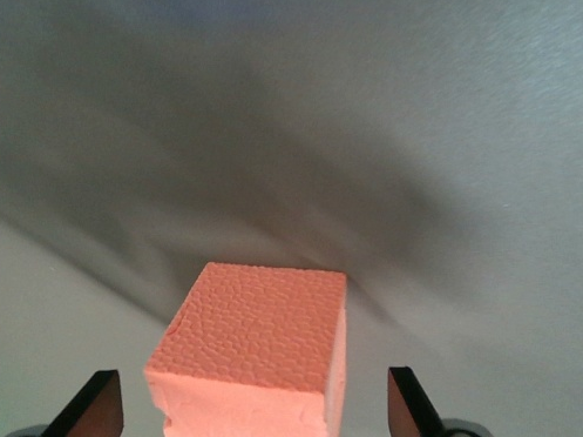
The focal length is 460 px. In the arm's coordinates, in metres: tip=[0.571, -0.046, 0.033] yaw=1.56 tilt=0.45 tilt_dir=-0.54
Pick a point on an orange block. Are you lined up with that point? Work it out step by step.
Orange block: at (253, 382)
Spot straight below the gripper: (255, 378)
Offset right in the image ~ 0.007 m
Offset up in the image ~ 0.025 m
Image right, in the arm's axes = (cos(yaw), sin(yaw)) = (cos(1.56), sin(1.56)) = (0.011, 1.000)
Image up, in the arm's axes = (-sin(yaw), cos(yaw)) = (-1.000, 0.011)
Move = offset right * image right + offset up * image up = 0.007 * (0.011, 1.000) + 0.025 * (-1.000, 0.011) = (-0.025, 0.007) m
Target = tip + move = (0.571, -0.046) + (-0.025, 0.007) = (0.546, -0.039) m
Distance to move = sqrt((-0.025)**2 + 0.007**2) = 0.026 m
Lined up (within 0.02 m)? 0.026 >= 0.02, so no
